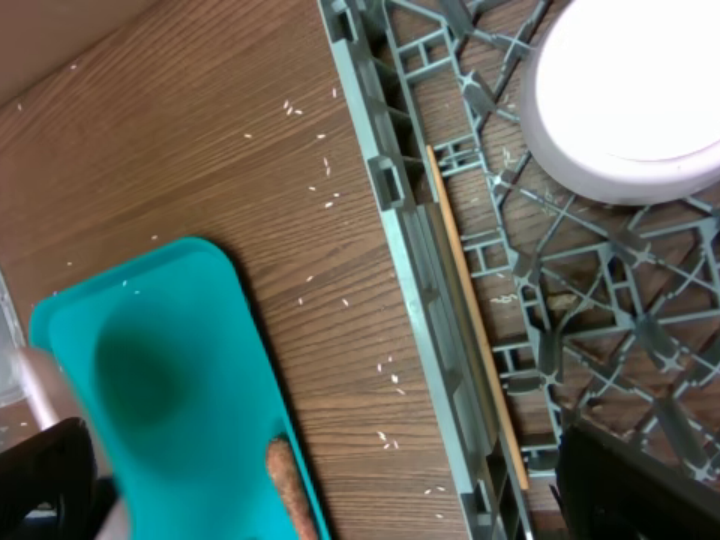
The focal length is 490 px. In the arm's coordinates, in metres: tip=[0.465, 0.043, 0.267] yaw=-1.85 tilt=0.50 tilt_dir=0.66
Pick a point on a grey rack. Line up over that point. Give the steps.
Grey rack: at (383, 65)
Where the gripper would land: (480, 269)
Gap right in the image ≈ -0.061 m
Gap up in the image ≈ 0.130 m
Image right, in the arm's axes = (cos(yaw), sin(yaw)) = (cos(-1.85), sin(-1.85)) = (-0.276, -0.961)
Image up, in the arm's axes = (-sin(yaw), cos(yaw)) = (0.961, -0.276)
Move = gap right × image right + gap up × image up = -0.061 × (-0.276, -0.961) + 0.130 × (0.961, -0.276) = (0.142, 0.023) m
Target = tip + move = (0.465, 0.043) + (0.142, 0.023) = (0.607, 0.066) m
Distance to move = √(0.142² + 0.023²) = 0.144 m
Lined up before the move (within 0.02 m)? 0.144 ≥ 0.02, so no
